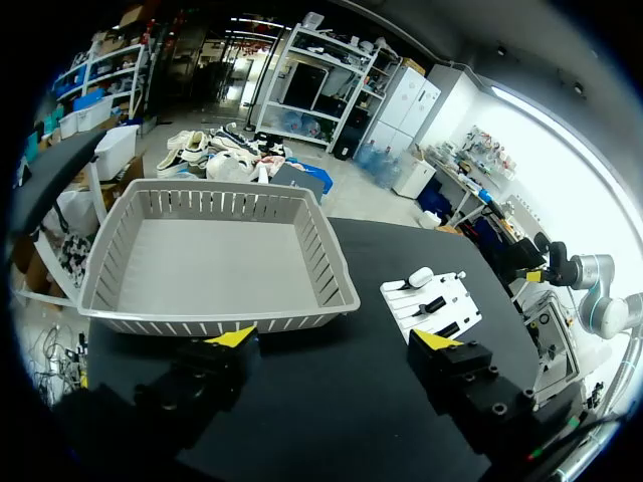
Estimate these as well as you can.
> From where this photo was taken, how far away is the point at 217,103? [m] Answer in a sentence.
The point at 217,103 is at a depth of 2.836 m.
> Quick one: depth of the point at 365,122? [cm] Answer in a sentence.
The point at 365,122 sits 283.3 cm from the camera.
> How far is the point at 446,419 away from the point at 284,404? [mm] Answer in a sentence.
The distance from the point at 446,419 to the point at 284,404 is 272 mm.
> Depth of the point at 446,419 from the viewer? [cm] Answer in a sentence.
The point at 446,419 lies at roughly 23.9 cm from the camera.
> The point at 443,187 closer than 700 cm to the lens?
Yes.
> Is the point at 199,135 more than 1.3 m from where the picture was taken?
No.
